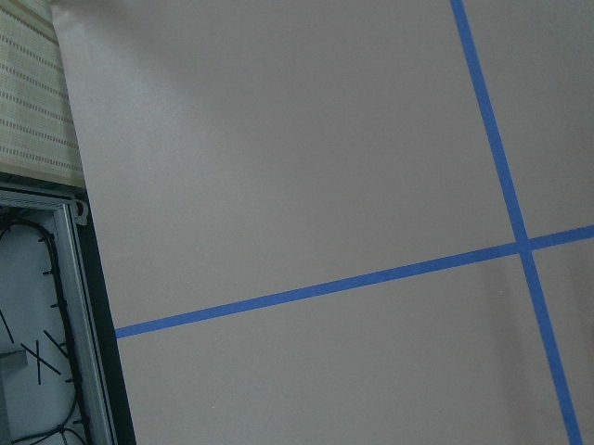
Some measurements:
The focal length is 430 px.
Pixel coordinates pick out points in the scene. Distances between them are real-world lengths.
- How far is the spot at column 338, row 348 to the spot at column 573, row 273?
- Around 0.209 meters
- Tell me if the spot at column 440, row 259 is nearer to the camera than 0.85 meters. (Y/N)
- Y
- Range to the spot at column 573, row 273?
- Around 0.359 meters
